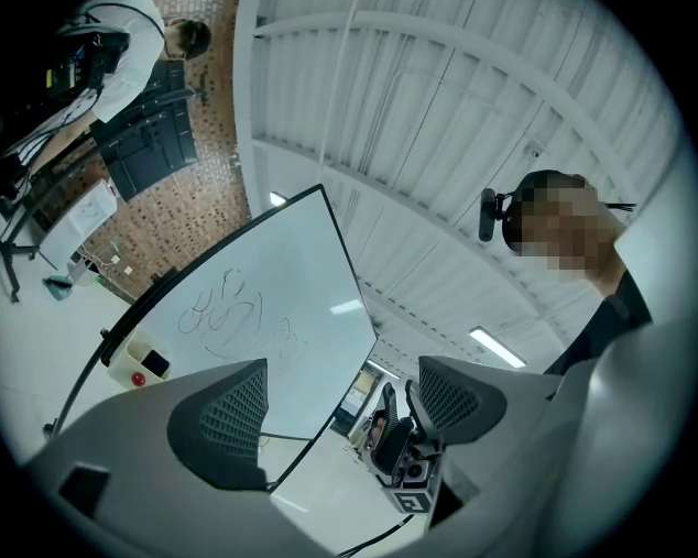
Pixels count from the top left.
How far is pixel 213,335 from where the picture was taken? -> 38.6cm.
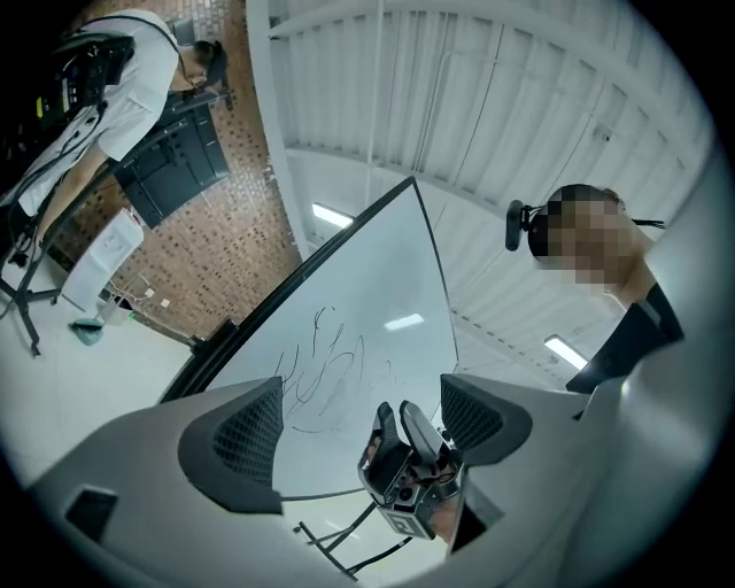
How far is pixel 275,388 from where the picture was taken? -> 7.8cm.
